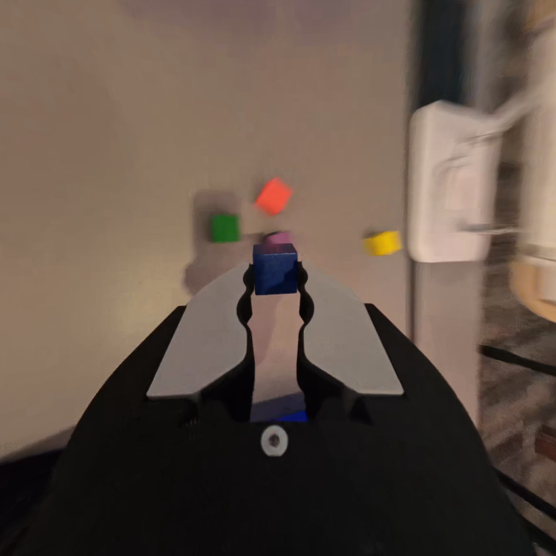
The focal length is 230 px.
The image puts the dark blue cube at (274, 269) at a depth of 133 millimetres.
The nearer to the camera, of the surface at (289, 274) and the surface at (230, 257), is the surface at (289, 274).
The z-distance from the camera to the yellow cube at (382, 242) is 297 millimetres.
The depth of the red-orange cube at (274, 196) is 239 millimetres.
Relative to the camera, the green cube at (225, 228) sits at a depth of 225 millimetres.
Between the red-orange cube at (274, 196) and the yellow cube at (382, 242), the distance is 154 millimetres.
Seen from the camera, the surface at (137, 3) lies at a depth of 204 millimetres.
